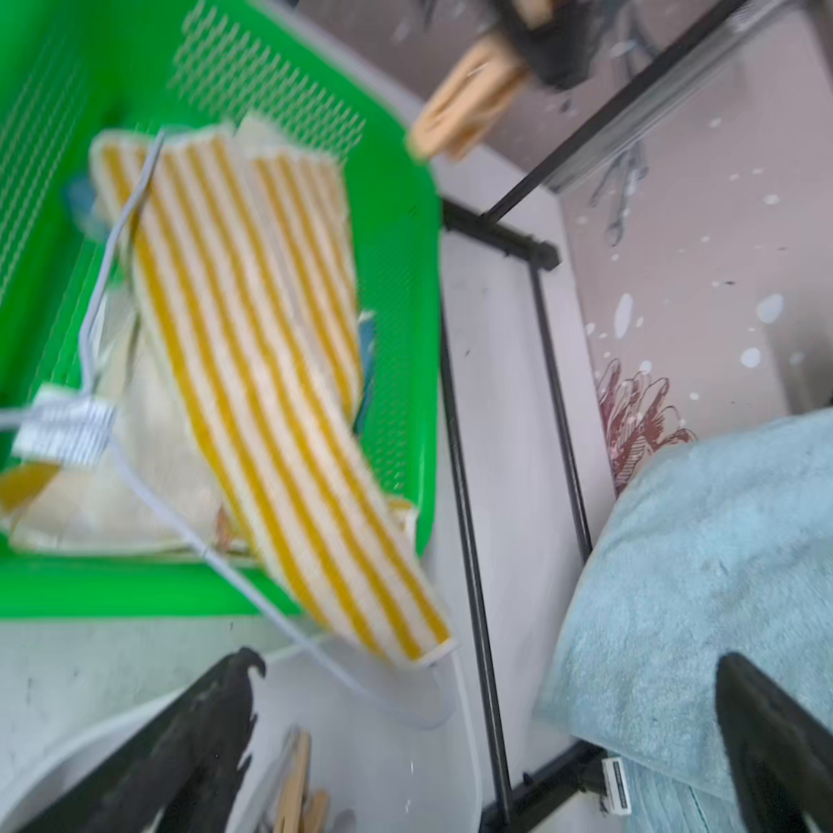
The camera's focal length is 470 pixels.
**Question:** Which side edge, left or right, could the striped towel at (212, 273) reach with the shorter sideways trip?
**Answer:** Left

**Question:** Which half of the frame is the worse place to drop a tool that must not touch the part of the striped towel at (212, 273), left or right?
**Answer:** Left

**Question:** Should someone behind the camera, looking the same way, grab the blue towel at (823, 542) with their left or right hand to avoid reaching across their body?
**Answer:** Right

